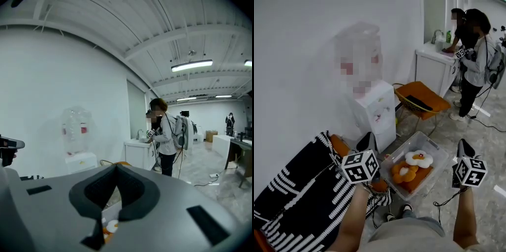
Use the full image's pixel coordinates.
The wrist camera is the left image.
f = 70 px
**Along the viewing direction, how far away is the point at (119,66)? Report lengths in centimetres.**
roughly 154.4 cm

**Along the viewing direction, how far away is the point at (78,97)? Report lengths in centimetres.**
roughly 81.5 cm

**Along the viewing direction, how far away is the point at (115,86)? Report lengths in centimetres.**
roughly 138.0 cm

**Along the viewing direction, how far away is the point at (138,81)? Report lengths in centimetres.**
roughly 228.5 cm

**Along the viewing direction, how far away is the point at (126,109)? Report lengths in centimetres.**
roughly 161.3 cm

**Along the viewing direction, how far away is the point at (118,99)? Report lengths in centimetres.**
roughly 143.7 cm

